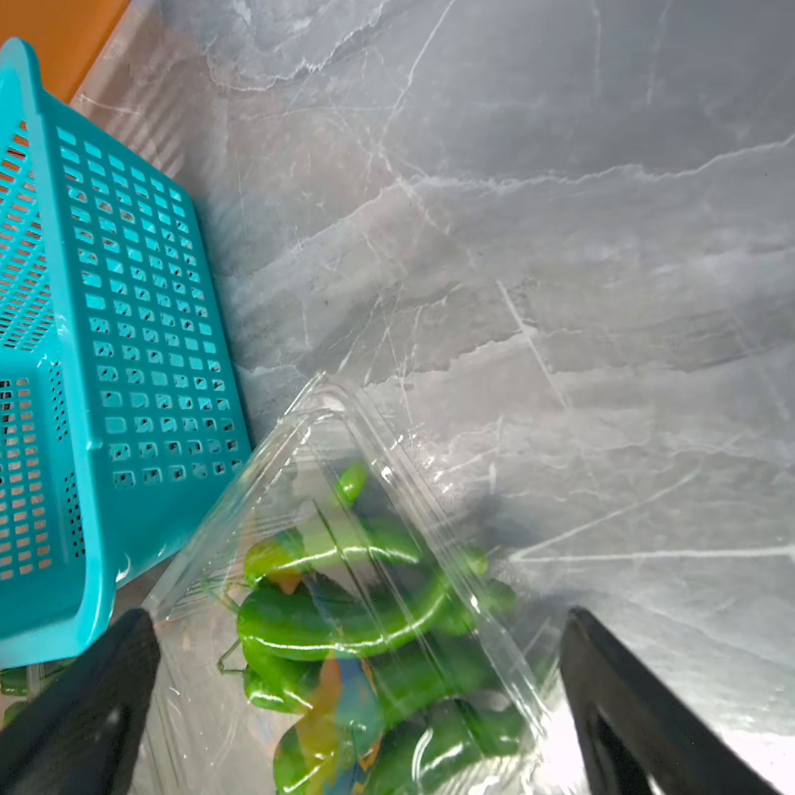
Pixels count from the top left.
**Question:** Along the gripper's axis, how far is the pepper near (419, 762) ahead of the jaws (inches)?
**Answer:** 1.2 inches

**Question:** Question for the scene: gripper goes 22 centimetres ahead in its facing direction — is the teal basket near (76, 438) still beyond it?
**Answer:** no

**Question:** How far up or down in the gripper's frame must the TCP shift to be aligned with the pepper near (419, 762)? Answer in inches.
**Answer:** 4.2 inches down

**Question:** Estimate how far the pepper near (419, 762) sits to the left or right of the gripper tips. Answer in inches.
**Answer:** 0.9 inches right

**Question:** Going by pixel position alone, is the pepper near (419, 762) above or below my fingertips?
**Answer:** below

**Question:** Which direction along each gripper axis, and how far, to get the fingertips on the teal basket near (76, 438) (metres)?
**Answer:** 0.111 metres left, 0.021 metres down, 0.093 metres forward

